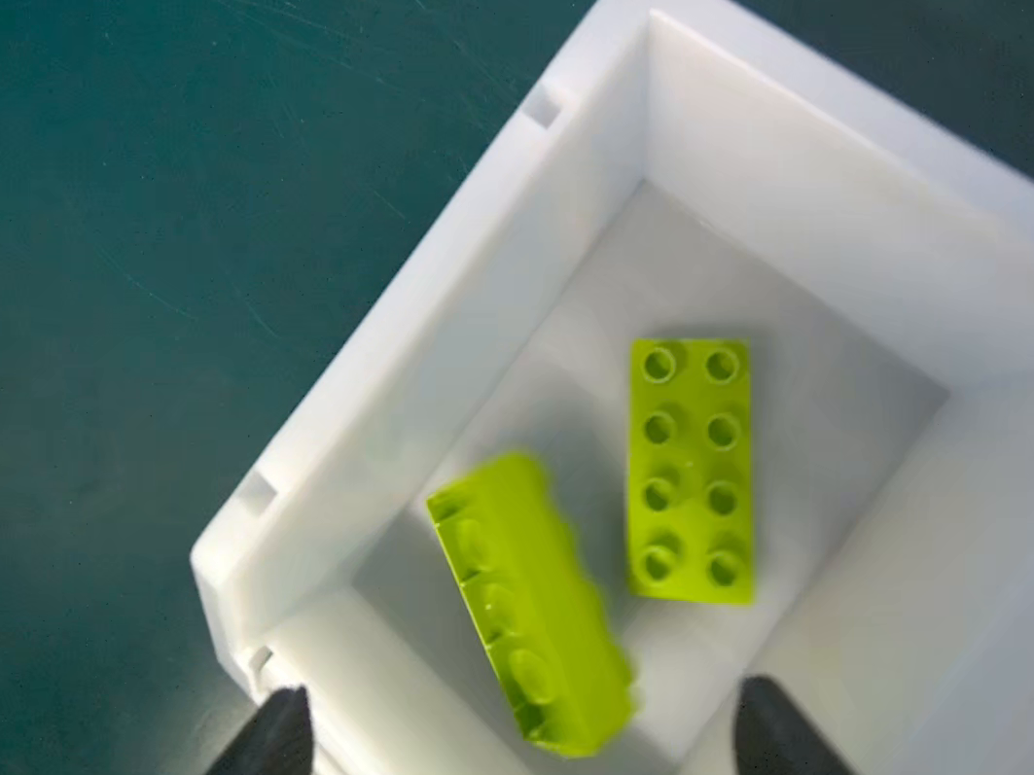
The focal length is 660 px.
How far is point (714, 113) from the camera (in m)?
0.138
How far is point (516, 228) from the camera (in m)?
0.129
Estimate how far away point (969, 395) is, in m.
0.161
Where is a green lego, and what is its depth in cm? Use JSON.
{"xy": [533, 599], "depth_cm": 15.9}
